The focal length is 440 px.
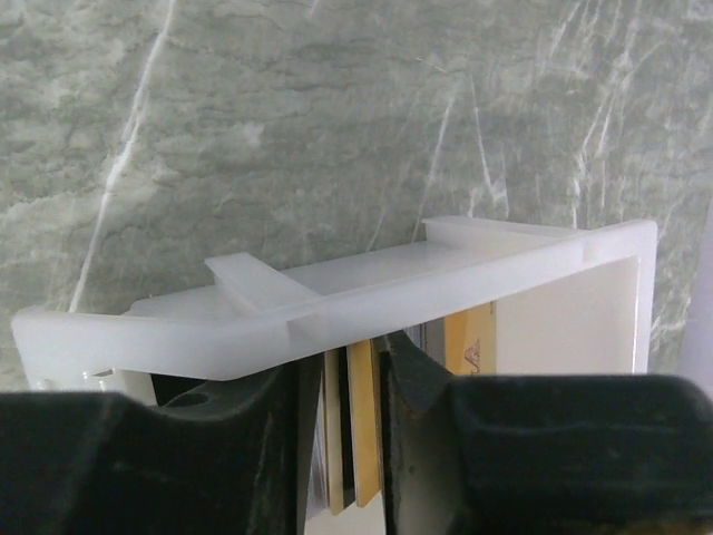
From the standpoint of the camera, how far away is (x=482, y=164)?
20.5cm

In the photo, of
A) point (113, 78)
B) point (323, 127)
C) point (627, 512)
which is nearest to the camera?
point (627, 512)

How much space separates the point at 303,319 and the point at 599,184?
222 mm

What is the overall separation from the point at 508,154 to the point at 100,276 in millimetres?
179

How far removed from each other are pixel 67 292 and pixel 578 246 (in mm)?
156

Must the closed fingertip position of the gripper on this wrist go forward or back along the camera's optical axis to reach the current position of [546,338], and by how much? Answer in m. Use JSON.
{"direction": "forward", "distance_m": 0.027}

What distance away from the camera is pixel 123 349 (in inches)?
3.67

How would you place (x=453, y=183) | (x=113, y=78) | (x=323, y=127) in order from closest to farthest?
(x=113, y=78), (x=323, y=127), (x=453, y=183)

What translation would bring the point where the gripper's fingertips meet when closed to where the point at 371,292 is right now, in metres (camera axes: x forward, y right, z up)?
(-0.049, 0.005, 0.010)

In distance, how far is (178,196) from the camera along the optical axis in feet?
0.476

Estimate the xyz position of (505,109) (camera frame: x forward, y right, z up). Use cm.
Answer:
(20.6, 6.6, 7.3)

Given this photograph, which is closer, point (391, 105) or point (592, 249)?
point (592, 249)

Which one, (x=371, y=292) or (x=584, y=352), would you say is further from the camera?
(x=584, y=352)

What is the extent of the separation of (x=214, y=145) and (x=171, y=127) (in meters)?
0.014

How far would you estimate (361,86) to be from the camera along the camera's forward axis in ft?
0.555

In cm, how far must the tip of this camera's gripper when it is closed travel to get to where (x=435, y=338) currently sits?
3.6

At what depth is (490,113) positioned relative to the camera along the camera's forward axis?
20.2 centimetres

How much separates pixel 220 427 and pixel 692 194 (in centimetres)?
35.2

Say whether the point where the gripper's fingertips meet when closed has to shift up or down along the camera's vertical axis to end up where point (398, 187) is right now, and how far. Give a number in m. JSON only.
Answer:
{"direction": "up", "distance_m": 0.049}

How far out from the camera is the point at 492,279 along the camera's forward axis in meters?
0.114

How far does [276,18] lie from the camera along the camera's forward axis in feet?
0.492

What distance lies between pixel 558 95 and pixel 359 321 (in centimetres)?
18.6

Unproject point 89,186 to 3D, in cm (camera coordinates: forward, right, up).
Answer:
(13.2, -8.4, 2.4)

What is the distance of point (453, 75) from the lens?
0.189 meters

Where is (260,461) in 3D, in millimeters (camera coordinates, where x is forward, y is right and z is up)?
(69, -17, -31)

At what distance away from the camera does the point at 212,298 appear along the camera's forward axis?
14.2 centimetres

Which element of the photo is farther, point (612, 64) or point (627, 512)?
point (612, 64)
